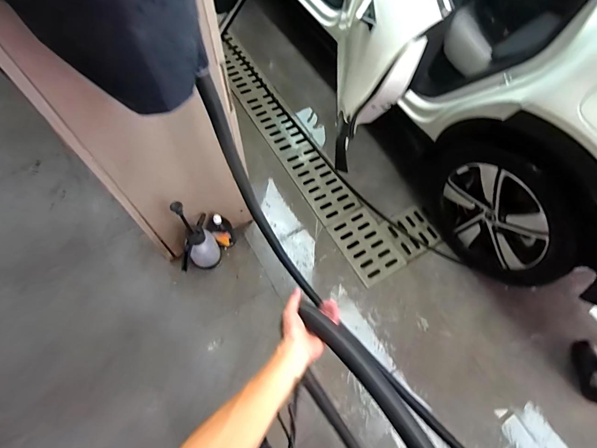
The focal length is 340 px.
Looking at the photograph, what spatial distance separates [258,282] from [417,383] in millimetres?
831

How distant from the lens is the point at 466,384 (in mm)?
1412

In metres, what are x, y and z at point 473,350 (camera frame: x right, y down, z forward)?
(0.774, 0.559, 1.441)

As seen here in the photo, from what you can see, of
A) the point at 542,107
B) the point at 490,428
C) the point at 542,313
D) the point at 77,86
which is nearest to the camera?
the point at 77,86

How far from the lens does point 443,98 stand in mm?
1423

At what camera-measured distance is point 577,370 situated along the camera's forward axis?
140.6 cm

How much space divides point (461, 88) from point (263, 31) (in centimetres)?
157.2

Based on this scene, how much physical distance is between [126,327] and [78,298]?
0.22 m

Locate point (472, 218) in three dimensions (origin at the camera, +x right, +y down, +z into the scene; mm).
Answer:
(768, -23, 1439)

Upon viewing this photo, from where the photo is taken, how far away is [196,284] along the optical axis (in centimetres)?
152.0

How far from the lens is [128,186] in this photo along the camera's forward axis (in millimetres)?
1129

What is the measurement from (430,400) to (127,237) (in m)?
1.50

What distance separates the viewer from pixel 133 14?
463 mm

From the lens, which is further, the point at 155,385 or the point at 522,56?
the point at 155,385

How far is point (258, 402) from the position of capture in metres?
0.49

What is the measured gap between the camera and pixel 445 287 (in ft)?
5.16

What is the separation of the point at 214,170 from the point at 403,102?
2.899ft

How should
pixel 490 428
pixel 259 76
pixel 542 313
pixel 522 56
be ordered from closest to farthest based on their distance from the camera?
pixel 522 56, pixel 490 428, pixel 542 313, pixel 259 76

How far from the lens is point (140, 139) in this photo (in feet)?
3.46

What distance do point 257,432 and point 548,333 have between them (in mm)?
1686

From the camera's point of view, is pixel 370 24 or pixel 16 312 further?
pixel 16 312

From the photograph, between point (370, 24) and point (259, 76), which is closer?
point (370, 24)

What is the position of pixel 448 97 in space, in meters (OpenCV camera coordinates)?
(0.640, -0.538, 1.401)
